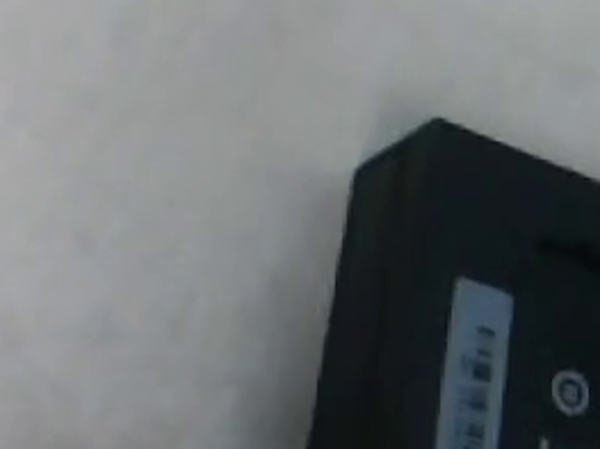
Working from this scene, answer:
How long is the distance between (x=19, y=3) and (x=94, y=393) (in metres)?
0.052

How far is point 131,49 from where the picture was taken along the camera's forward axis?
0.155 m

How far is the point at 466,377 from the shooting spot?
5.29 inches

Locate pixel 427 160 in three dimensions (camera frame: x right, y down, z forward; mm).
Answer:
(16, -8, 142)

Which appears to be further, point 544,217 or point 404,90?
point 404,90

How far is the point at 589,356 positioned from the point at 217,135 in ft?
0.192

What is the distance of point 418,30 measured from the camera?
17.8cm

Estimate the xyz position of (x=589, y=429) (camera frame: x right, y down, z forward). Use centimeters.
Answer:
(3.6, 2.6, 14.0)

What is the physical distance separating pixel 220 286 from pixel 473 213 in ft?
0.115

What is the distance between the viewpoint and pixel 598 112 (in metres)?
0.189

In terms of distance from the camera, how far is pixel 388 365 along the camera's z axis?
134 millimetres

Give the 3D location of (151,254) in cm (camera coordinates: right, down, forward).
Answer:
(-2.0, 0.4, 14.8)

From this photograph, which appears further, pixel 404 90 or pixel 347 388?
pixel 404 90

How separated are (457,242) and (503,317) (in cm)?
1.1

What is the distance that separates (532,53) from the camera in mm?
187

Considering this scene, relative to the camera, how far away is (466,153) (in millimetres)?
145

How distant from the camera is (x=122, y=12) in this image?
15.6 centimetres

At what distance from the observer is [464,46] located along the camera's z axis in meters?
0.181

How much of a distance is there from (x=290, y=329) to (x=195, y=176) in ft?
0.081

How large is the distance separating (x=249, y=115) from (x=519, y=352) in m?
0.051
